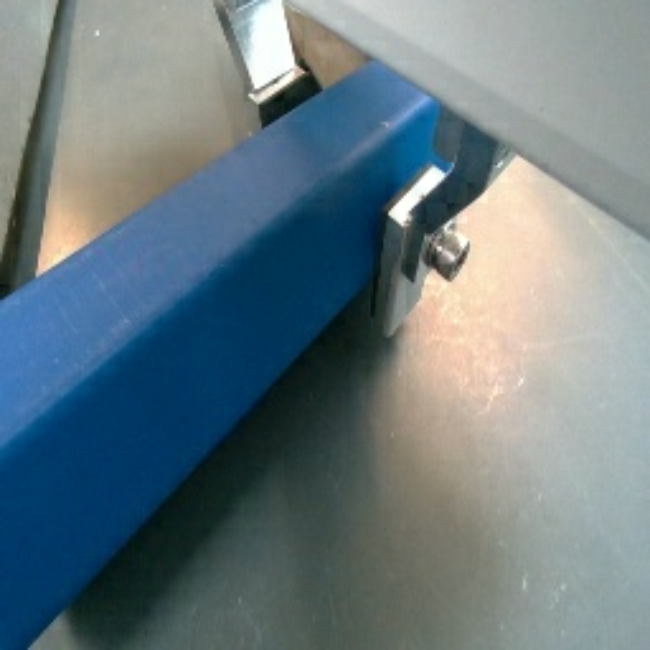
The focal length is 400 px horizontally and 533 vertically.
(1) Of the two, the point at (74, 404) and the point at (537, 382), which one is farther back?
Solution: point at (537, 382)
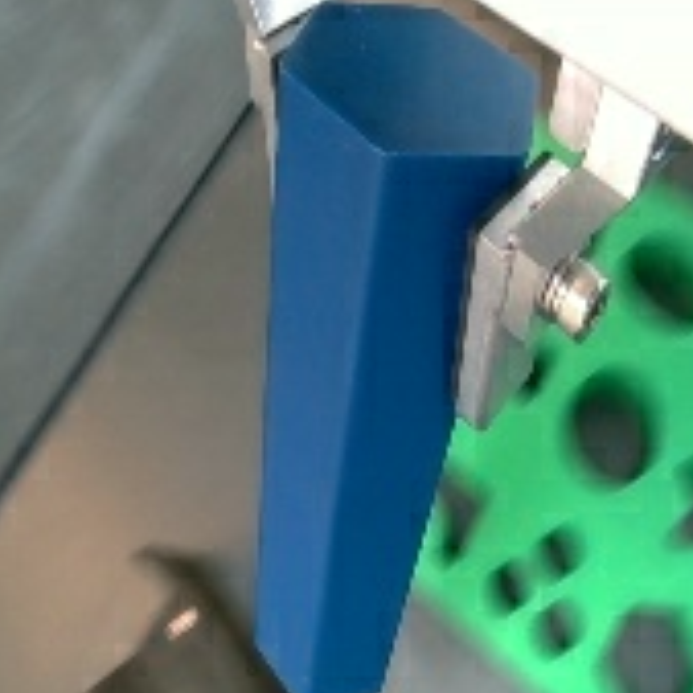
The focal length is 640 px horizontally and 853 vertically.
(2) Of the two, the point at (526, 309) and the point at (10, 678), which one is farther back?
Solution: point at (10, 678)
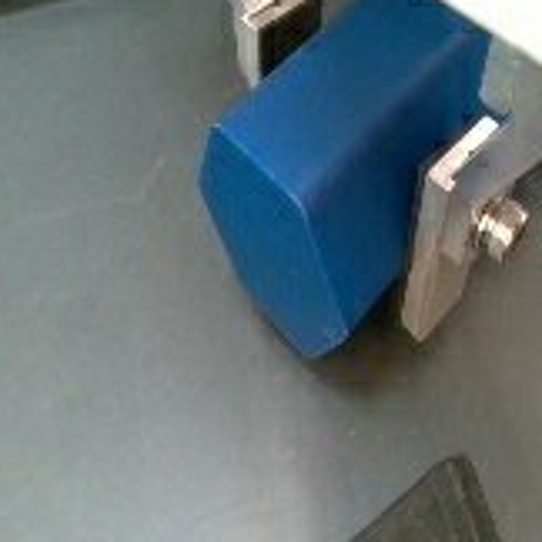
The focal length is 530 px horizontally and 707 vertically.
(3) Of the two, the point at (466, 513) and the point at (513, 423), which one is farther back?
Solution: point at (513, 423)
